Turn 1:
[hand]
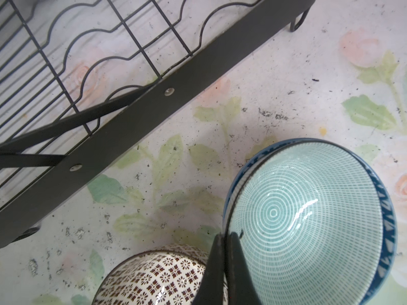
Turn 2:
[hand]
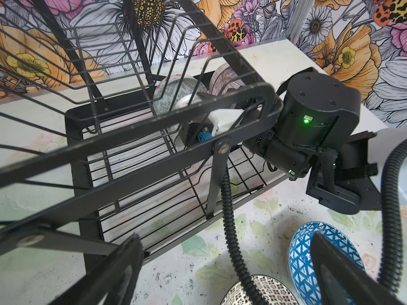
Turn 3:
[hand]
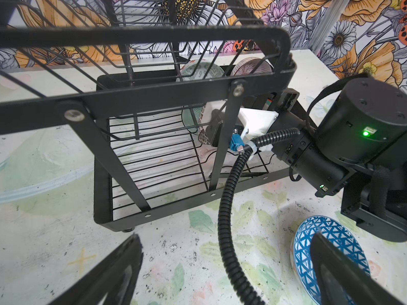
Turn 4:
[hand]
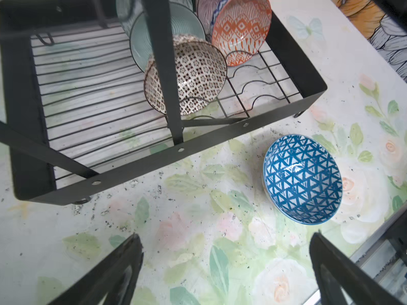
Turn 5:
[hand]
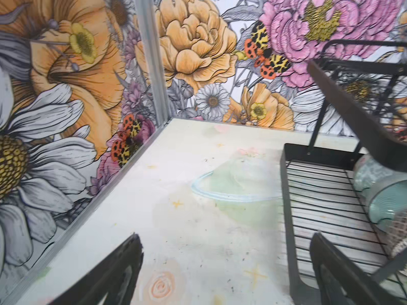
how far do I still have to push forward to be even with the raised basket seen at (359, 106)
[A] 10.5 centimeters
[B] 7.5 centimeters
B

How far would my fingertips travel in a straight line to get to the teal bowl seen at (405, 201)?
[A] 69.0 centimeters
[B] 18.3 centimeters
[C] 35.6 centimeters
C

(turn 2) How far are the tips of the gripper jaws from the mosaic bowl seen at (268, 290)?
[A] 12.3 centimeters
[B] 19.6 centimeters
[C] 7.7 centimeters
B

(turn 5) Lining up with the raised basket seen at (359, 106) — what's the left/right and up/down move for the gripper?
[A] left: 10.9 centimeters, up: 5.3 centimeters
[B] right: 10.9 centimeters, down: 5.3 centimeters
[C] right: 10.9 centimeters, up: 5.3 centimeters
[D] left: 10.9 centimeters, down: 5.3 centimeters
C

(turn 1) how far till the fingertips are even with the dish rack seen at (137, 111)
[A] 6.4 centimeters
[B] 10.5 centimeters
A

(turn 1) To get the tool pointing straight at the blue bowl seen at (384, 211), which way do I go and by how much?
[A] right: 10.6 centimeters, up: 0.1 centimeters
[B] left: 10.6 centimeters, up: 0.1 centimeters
A

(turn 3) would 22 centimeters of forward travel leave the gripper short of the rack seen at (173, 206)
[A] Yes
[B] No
B

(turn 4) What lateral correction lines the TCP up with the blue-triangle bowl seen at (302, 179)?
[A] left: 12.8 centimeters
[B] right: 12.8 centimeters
B

